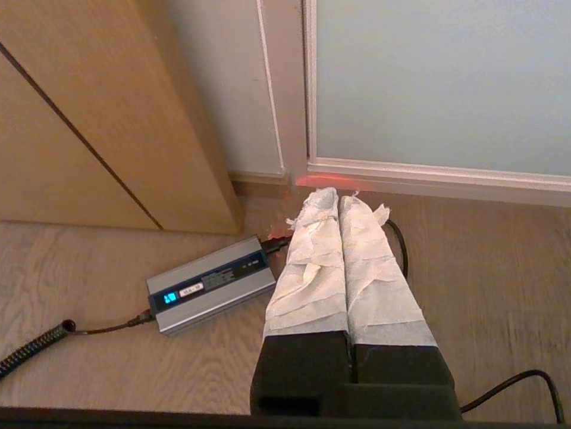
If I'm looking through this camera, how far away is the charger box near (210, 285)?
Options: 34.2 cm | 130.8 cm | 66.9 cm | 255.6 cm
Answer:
66.9 cm
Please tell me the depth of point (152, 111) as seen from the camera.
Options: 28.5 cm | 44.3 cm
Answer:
44.3 cm
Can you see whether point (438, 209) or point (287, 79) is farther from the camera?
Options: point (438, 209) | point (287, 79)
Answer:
point (438, 209)
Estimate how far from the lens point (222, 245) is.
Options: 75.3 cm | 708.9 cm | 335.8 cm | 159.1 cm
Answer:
75.3 cm
